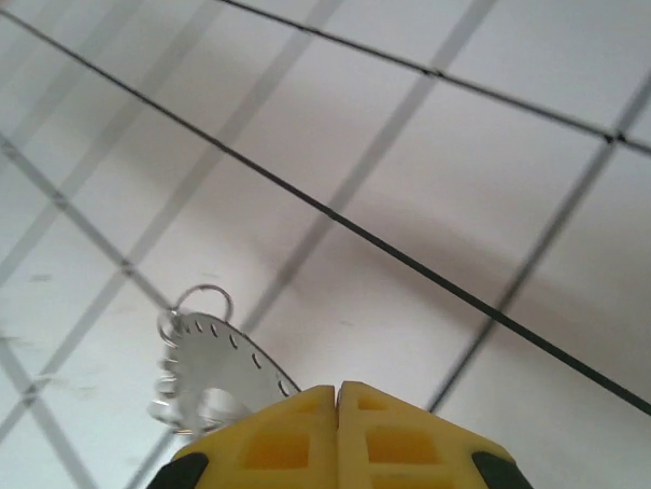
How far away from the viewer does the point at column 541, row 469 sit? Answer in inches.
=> about 6.4 in
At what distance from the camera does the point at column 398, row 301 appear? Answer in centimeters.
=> about 20.6 cm
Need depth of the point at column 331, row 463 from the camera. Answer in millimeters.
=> about 60 mm
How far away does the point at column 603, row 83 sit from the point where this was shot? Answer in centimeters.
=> about 20.7 cm
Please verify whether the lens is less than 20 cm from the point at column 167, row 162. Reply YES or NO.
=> NO
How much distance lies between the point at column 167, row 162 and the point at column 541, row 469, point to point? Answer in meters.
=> about 0.277 m
